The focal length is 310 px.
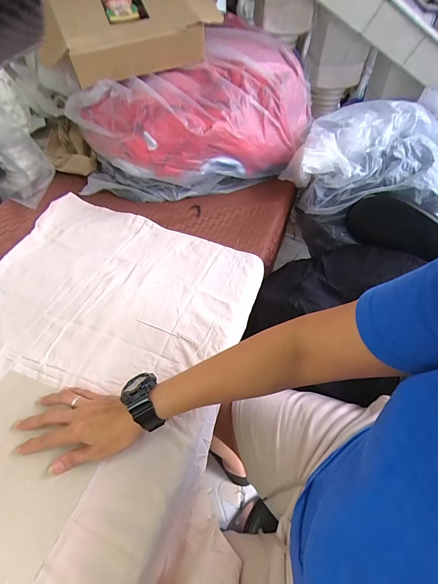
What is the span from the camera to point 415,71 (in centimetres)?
86.5

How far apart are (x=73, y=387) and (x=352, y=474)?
0.393 metres

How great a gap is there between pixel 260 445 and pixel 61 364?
354 millimetres

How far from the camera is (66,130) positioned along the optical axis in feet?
2.676

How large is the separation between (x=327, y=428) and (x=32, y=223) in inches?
27.95

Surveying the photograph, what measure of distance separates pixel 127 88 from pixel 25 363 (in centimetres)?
56.2

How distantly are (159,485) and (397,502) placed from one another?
282 millimetres

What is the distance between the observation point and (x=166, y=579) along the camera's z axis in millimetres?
421

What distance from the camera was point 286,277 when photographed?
694 millimetres

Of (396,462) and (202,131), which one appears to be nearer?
(396,462)

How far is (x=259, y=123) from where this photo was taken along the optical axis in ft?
2.251

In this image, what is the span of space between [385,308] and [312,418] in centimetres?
32.5

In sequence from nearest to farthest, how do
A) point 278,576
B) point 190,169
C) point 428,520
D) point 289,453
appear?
point 428,520 → point 278,576 → point 289,453 → point 190,169

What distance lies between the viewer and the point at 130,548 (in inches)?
13.93

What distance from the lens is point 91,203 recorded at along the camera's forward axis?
732mm

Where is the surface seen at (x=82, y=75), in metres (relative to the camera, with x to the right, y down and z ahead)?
(-0.265, -0.422, 0.608)

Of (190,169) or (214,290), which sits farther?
(190,169)

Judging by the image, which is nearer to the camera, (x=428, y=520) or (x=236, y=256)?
(x=428, y=520)

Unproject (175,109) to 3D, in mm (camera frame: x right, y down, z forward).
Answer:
(-87, -363, 619)

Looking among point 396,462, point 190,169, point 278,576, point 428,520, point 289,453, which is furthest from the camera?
point 190,169

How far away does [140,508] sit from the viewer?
0.383m

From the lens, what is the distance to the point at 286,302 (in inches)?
24.74

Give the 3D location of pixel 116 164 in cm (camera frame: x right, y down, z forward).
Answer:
(-22.3, -27.9, 68.0)
